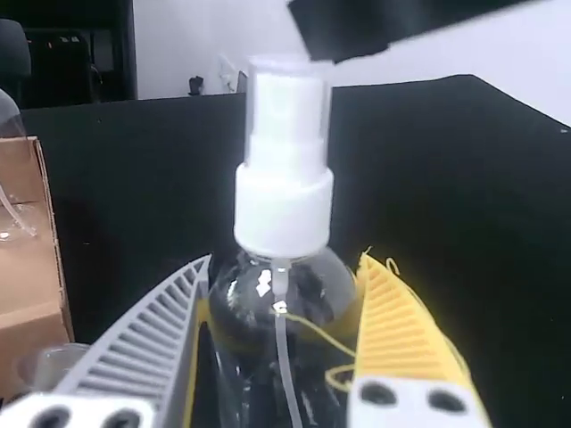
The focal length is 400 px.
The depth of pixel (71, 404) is 7.0 cm.
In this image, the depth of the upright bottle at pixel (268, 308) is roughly 10.4 cm.
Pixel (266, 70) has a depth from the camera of 9.1 cm.
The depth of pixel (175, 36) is 157.2 cm.
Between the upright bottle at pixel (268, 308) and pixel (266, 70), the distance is 5.8 cm.
